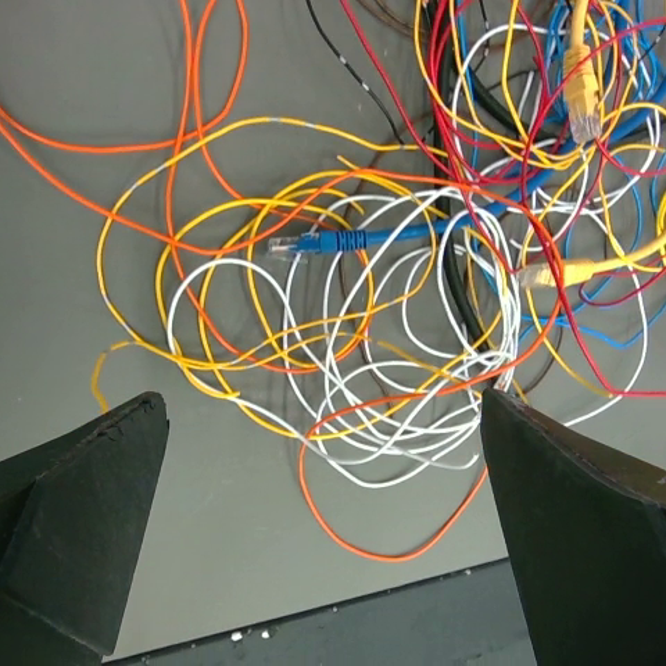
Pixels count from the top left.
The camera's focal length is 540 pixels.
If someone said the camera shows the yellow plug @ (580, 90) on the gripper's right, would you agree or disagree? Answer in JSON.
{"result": "agree"}

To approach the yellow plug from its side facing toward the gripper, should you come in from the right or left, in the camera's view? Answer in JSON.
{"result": "left"}

